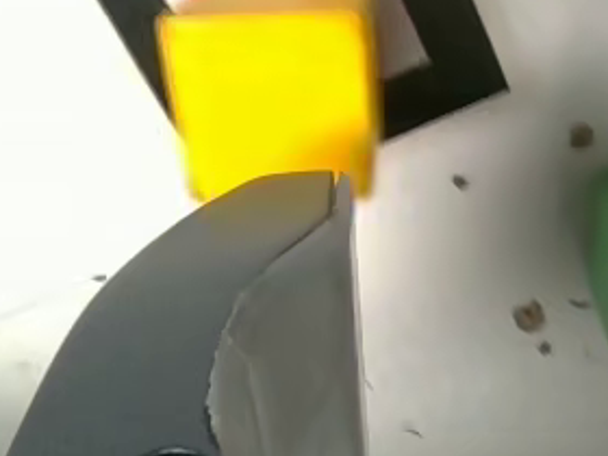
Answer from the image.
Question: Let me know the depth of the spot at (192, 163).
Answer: About 7.0 in

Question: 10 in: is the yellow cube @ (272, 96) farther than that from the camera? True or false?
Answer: False

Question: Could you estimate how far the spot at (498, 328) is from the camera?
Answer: About 11.2 in

